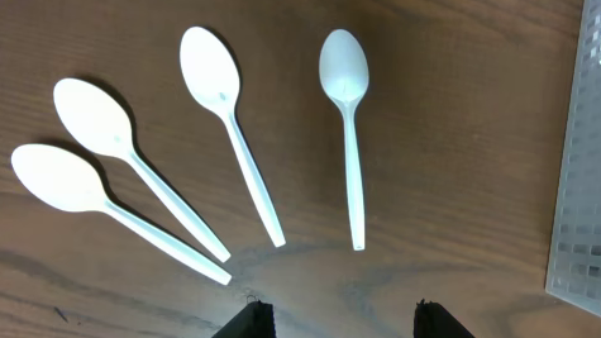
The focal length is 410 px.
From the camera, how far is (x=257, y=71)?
0.318 metres

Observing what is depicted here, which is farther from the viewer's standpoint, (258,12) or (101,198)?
(258,12)

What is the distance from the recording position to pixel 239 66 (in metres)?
0.319

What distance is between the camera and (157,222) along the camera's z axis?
1.004 ft

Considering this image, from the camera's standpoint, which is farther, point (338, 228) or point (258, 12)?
point (258, 12)

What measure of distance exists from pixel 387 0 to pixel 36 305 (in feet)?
1.122

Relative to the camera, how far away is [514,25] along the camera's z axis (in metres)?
0.320

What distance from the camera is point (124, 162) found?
311 mm

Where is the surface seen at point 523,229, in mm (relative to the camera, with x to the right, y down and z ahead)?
(172, 47, 300)

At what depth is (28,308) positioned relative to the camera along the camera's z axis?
11.83 inches

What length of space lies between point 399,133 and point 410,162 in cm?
2.4

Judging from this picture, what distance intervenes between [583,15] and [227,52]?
11.34 inches

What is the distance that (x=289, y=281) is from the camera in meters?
0.299

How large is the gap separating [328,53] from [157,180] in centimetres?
15.7

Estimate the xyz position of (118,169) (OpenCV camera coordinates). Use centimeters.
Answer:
(-13.1, 0.0, 31.1)

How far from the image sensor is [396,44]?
12.56 inches

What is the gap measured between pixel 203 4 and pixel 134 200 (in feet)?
0.513

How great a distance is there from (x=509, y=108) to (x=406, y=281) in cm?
15.8

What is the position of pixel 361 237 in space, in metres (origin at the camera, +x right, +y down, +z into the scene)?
(0.046, 0.051, 0.302)

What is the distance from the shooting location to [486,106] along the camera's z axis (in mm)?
312

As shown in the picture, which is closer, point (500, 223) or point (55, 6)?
point (500, 223)
